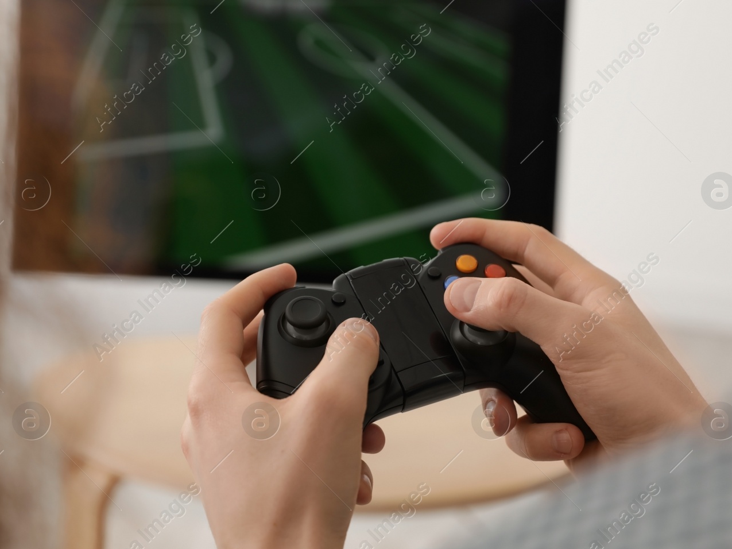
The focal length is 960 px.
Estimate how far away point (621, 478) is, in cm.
25.3
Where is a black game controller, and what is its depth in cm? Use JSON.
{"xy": [411, 340], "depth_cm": 45.9}
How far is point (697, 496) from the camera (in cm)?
24.3
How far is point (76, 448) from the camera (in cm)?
65.4
